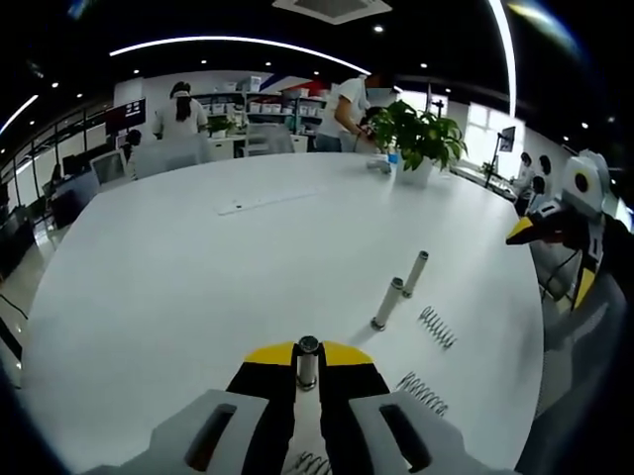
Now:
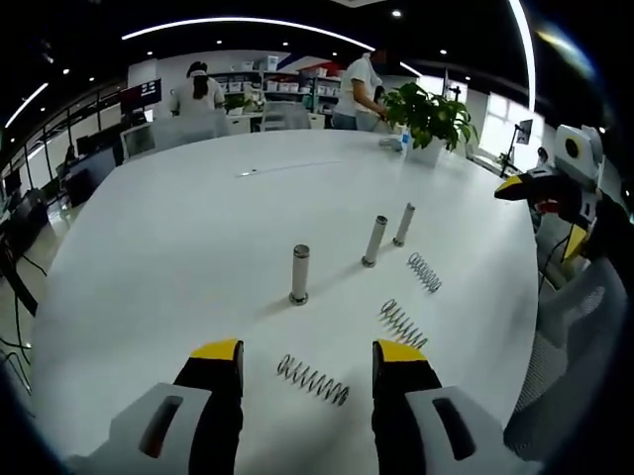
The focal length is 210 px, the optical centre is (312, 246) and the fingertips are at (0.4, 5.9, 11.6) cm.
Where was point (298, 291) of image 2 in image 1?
[306, 377]
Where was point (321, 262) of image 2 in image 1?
[325, 324]
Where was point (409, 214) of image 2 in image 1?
[421, 262]
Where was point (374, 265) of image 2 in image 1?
[385, 328]
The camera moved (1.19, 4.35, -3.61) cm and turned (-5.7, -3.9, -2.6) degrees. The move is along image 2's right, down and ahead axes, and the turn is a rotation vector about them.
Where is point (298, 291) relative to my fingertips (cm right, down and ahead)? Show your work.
In image 1: (306, 377)
Lens distortion: too large to triangulate
Depth ≈ 17.2 cm
Right of the camera = (x - centre x) · depth / focal length = (298 - 312) · 17.2 / 210 = -1.1 cm
Down from the camera = (y - centre y) · depth / focal length = (291 - 246) · 17.2 / 210 = 3.7 cm
From the fingertips = (right, down, depth) - fingertips = (-1.1, 3.7, 17.2) - (0.4, 5.9, 11.6) = (-1.5, -2.2, 5.6) cm
Between the fingers? no
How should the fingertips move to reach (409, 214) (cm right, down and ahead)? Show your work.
In image 1: (421, 262)
Lens distortion: too large to triangulate
Depth ≈ 23.1 cm
Right of the camera ≈ 11.7 cm
Down from the camera ≈ -3.9 cm
From the fingertips = (right, down, depth) - fingertips = (11.7, -3.9, 23.1) - (0.4, 5.9, 11.6) = (11.3, -9.8, 11.5) cm
Between the fingers? no
